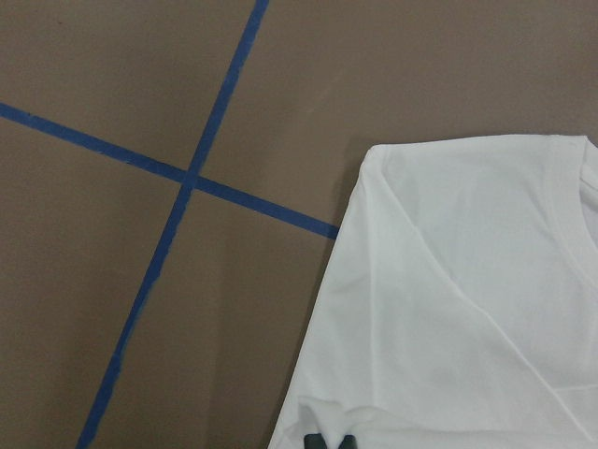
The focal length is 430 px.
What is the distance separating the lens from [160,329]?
1.024 ft

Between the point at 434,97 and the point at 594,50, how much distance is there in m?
0.135

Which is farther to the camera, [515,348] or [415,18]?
[415,18]

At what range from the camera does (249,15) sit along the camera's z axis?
33.8cm

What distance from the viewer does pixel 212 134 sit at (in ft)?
1.076

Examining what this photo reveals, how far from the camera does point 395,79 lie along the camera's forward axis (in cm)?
33.4

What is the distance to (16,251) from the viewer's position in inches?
12.55

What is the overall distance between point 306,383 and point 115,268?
0.528 feet

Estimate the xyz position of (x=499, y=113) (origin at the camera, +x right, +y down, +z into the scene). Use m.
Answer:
(0.153, -0.087, 0.332)

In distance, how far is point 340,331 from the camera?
1.022ft

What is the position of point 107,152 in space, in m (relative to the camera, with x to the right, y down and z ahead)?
(-0.144, -0.056, 0.326)

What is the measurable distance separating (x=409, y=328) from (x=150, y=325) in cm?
18.6

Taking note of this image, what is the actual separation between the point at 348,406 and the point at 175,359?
0.127 meters

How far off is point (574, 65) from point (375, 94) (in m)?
0.158

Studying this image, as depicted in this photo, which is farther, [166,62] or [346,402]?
[166,62]

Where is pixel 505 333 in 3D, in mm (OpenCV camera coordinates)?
(148, 76, 312)

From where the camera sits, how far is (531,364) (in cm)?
30.9

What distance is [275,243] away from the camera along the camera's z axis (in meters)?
0.319

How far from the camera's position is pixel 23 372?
30.8 cm

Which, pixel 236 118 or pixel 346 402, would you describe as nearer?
pixel 346 402

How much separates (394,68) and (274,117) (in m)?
0.100
